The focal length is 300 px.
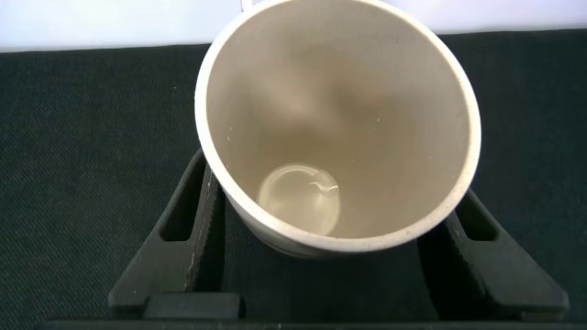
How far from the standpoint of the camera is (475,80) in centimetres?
21.6

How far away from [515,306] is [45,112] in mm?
263

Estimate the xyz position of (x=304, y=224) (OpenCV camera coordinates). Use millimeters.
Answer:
(8, 31, 152)

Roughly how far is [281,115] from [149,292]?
8.6 centimetres

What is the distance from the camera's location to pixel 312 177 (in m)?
0.161

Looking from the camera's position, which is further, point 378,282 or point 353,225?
point 378,282

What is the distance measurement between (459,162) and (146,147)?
0.179 meters

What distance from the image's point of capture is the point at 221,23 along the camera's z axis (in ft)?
0.691

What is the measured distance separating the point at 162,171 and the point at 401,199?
0.480ft

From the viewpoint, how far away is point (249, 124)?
0.394 feet

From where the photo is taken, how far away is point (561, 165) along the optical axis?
199 millimetres

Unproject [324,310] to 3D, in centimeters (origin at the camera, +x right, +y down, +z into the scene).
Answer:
(2.1, 8.4, 16.9)

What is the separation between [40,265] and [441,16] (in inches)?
12.42

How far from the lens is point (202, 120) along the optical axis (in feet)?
0.240

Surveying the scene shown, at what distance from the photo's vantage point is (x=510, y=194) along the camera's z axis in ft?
0.625

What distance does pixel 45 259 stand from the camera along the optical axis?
0.563 ft

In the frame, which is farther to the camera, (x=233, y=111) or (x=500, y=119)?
(x=500, y=119)

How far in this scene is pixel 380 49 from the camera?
9.9cm

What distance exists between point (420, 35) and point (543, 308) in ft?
0.249

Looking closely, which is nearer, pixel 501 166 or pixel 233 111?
pixel 233 111

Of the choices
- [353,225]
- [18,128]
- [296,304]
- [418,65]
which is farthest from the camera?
[18,128]

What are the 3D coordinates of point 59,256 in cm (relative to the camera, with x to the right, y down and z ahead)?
(-13.4, 5.4, 17.2)

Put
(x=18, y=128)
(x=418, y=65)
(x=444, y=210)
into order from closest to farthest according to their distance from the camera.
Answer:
(x=444, y=210) < (x=418, y=65) < (x=18, y=128)
